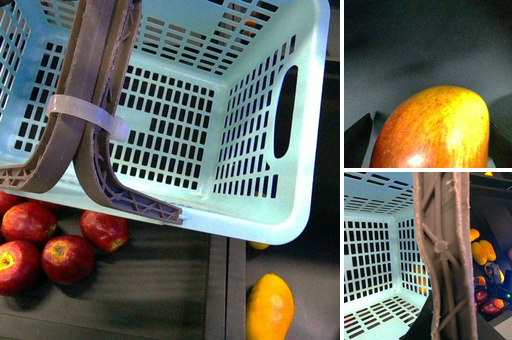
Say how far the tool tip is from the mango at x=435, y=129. 4.0 cm
